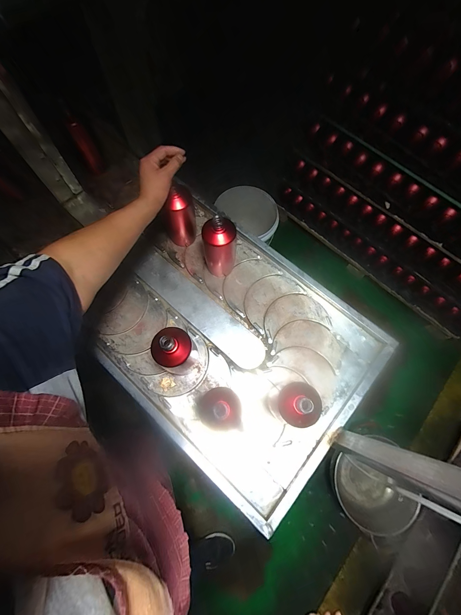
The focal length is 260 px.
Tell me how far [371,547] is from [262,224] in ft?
5.04

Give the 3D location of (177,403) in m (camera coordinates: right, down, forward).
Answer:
(-0.127, 0.231, 0.628)

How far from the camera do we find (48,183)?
0.72 meters

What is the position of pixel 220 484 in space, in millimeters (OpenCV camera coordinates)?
(-23, 388, 573)

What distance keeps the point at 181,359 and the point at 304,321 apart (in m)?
0.36

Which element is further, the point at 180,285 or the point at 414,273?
the point at 414,273

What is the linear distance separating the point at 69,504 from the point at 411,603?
4.512ft

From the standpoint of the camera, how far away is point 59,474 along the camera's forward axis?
211mm

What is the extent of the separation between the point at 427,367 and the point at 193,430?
1.36 m

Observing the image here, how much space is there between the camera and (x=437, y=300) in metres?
1.23

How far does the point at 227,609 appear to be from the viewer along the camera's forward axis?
109.1 cm

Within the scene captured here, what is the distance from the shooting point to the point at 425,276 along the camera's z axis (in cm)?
120.7

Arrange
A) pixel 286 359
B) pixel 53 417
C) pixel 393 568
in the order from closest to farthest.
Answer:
1. pixel 53 417
2. pixel 286 359
3. pixel 393 568

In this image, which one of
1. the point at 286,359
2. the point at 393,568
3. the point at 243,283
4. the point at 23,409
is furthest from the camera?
the point at 393,568

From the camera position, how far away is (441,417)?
128.8 centimetres

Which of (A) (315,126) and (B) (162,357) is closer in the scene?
(B) (162,357)

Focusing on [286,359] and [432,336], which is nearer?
[286,359]

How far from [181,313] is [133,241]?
10.18 inches

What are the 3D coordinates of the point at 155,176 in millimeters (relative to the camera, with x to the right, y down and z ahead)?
(-139, -243, 486)

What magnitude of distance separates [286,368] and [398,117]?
3.057ft

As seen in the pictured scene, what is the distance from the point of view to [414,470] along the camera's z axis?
354 millimetres

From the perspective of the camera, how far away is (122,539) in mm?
238

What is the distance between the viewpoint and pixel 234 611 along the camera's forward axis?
108.9 centimetres
